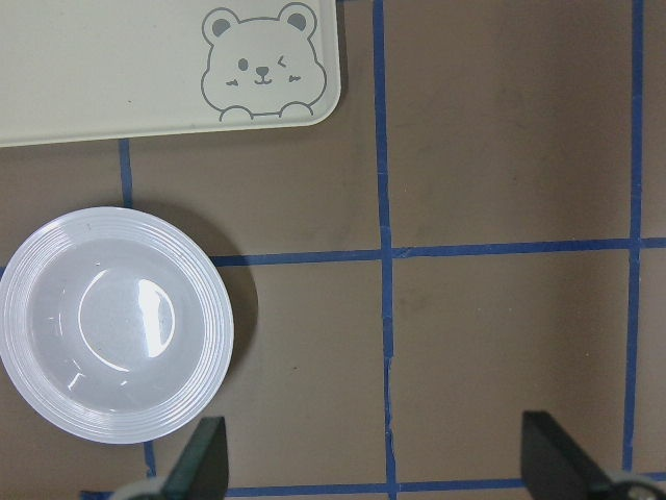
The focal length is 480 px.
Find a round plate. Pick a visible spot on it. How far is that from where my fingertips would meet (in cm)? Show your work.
Where the fingertips would meet: pixel (370, 424), depth ≈ 16.0 cm
Round plate: pixel (212, 344), depth ≈ 45.2 cm
Forward = object depth - fingertip depth = 45.2 - 16.0 = 29.2 cm
Right of the fingertips ≈ -12.6 cm
Down from the fingertips ≈ 3.0 cm
Straight-line distance = √(forward² + right² + down²) = √(29.2² + (-12.6)² + 3.0²) = 31.9 cm
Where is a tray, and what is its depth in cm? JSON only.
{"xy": [125, 61], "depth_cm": 44.4}
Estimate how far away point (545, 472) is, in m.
0.130
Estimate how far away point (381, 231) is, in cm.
46.3
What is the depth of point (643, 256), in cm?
46.1
